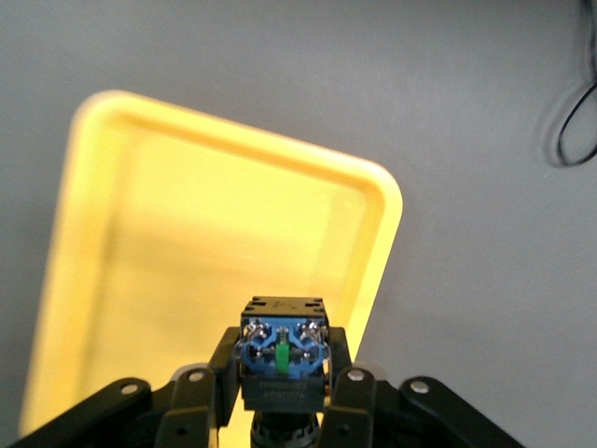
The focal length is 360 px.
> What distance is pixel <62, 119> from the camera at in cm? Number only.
30.4
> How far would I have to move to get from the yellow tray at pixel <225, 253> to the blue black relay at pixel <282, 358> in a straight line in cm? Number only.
19.9
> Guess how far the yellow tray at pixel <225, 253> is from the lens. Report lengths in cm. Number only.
32.2
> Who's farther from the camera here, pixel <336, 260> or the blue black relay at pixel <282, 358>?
pixel <336, 260>
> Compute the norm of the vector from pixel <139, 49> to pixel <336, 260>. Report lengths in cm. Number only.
24.4
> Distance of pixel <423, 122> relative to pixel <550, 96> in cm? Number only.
11.2
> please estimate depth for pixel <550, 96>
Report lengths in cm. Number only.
30.7
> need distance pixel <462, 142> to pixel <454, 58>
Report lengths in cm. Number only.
7.0
